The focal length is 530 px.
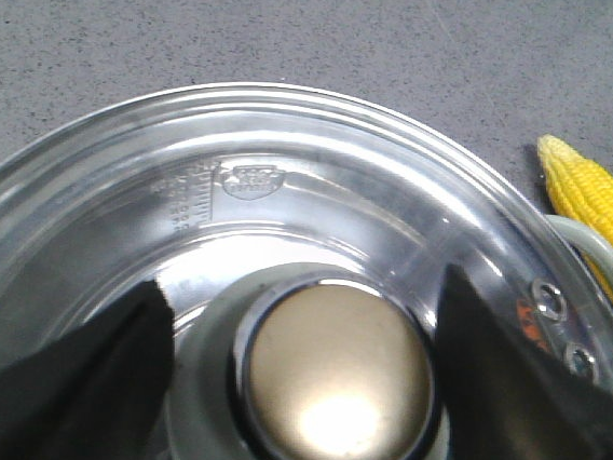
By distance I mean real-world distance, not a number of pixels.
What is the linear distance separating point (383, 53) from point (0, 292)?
34.7 cm

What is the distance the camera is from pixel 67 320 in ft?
0.682

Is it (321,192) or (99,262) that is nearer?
(99,262)

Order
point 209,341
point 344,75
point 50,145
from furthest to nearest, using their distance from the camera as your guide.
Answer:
point 344,75, point 50,145, point 209,341

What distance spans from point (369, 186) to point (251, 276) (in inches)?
3.63

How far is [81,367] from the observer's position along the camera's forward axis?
0.081m

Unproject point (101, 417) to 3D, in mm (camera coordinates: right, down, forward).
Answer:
(-33, 30, 89)

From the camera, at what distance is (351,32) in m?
0.439

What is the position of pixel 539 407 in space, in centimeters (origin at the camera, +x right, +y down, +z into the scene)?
(3.4, 2.6, 7.9)

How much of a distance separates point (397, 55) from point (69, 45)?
0.252 m

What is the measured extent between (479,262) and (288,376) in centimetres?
13.3

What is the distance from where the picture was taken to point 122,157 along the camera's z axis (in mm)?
196

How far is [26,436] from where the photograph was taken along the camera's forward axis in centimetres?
6.9

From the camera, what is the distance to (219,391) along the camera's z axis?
0.113 meters

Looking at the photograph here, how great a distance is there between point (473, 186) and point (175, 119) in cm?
12.0

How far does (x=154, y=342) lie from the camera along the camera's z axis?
106 millimetres

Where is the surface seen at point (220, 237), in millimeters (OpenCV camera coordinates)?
(-40, 3, 250)

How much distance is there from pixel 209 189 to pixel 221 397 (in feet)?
0.417

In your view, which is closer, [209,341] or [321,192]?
[209,341]

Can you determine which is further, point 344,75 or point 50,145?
point 344,75

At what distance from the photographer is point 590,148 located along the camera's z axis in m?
0.425

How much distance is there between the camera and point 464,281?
0.375ft

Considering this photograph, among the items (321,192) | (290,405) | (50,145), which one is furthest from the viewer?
(321,192)
